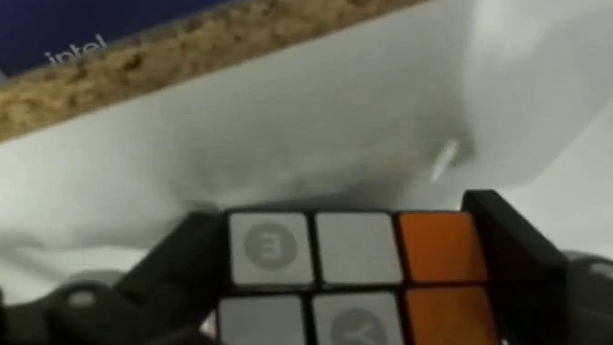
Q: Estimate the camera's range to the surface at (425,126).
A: About 14.4 cm.
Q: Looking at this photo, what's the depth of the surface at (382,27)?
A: About 11.5 cm.
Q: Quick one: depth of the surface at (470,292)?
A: About 14.7 cm.
